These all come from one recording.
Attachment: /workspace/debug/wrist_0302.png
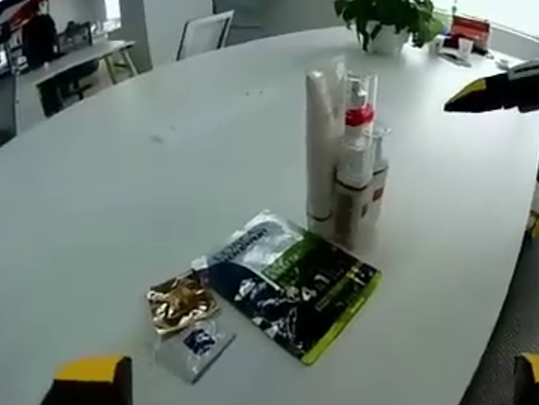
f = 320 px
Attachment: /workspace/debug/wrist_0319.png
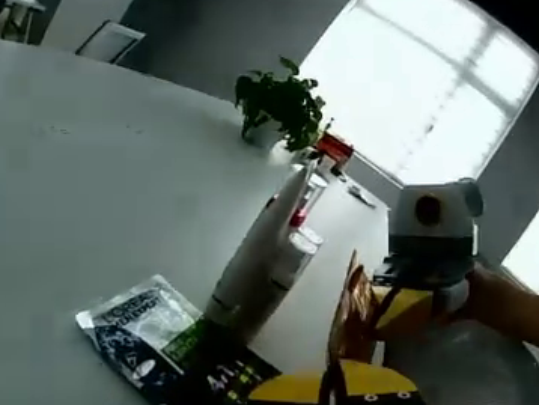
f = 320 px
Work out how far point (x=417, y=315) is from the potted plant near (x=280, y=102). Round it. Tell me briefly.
About 102 centimetres.

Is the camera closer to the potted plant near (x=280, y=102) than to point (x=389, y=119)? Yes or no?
Yes.

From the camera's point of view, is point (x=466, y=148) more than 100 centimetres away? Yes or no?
Yes.

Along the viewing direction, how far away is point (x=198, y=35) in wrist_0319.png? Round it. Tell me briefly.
That's 277 centimetres.

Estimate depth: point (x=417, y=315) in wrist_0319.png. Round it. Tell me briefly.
Estimated at 16 centimetres.

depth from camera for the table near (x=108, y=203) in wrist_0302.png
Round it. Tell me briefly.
It's about 43 centimetres away.

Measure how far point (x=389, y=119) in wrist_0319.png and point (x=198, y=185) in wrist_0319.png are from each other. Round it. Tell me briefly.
Close to 228 centimetres.

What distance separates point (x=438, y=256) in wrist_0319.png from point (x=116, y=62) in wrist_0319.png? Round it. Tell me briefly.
Best guess: 162 centimetres.

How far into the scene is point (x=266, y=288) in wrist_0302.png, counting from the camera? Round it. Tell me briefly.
It's about 29 centimetres away.

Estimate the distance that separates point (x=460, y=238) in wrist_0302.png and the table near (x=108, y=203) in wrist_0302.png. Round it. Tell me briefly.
Around 47 centimetres.

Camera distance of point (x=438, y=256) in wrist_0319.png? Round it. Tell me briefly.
Its depth is about 24 centimetres.

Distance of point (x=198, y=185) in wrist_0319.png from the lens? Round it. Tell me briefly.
Roughly 57 centimetres.

